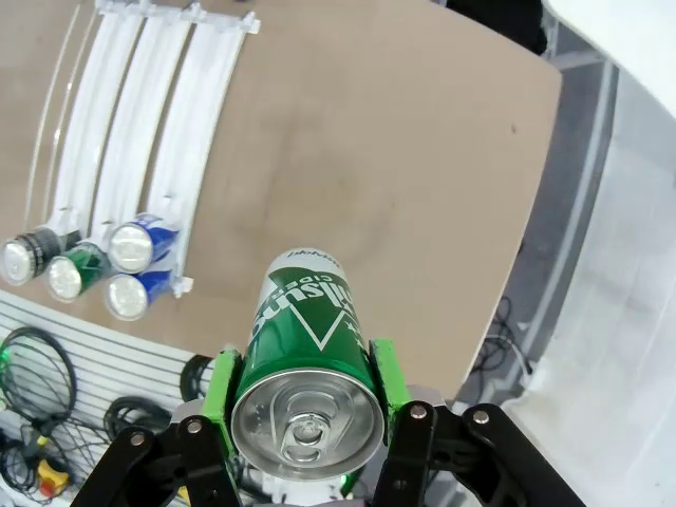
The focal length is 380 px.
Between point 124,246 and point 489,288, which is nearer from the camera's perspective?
point 124,246

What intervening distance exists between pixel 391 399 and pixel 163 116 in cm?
47.5

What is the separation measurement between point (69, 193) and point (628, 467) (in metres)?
1.74

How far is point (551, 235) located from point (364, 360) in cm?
177.8

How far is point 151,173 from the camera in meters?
0.46

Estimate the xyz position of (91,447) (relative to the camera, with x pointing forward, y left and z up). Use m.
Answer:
(0.691, 0.578, -0.431)

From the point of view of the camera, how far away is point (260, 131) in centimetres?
47.3

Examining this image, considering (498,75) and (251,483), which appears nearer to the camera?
(498,75)

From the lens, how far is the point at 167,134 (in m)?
0.45

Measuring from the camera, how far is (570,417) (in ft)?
4.50

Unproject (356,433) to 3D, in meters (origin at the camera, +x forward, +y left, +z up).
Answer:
(0.116, -0.006, -0.055)

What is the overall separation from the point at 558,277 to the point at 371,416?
186.2cm

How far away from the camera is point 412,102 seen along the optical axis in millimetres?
492

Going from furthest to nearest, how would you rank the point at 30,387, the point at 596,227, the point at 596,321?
the point at 596,227 > the point at 596,321 > the point at 30,387

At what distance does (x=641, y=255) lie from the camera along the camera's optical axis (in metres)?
1.24

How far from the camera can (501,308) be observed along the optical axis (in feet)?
5.39

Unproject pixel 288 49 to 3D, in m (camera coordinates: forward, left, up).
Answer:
(0.451, 0.066, 0.282)

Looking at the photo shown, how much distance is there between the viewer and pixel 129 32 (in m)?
0.40

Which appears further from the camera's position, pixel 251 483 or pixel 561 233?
pixel 561 233

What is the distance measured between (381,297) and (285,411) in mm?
451

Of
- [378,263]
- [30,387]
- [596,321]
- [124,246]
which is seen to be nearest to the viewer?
[124,246]

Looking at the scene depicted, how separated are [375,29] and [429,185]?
0.23 metres

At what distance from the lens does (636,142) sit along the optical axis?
1.34 meters
